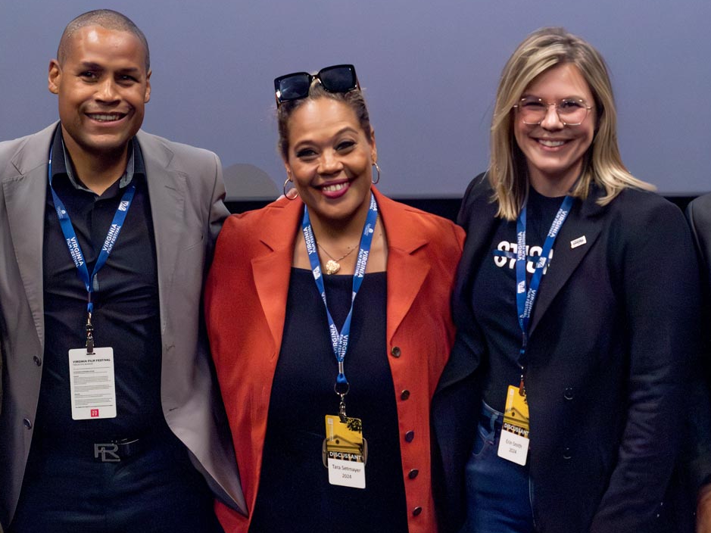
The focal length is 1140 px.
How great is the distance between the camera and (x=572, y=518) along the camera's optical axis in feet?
6.69

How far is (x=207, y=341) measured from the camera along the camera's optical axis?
239 centimetres

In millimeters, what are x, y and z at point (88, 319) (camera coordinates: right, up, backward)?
(-509, -101, -2278)

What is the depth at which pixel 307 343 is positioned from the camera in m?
2.19

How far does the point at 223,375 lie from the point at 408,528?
1.53ft

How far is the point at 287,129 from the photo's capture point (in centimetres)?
223

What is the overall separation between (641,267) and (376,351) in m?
0.52

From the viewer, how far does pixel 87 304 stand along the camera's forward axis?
2.29 metres

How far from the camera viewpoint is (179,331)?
2299 millimetres

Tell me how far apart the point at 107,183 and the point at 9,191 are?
0.62 feet

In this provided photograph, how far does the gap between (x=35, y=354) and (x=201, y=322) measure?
32 cm

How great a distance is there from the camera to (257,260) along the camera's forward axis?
7.44 feet

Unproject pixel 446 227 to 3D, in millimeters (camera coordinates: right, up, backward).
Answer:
(187, 80, -2336)

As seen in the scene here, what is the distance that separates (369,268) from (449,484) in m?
0.44

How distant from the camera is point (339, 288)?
7.27ft

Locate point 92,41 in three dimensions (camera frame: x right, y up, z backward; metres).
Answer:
(-0.51, 0.44, -2.30)

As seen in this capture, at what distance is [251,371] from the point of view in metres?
2.22

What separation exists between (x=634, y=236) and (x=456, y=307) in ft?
1.28
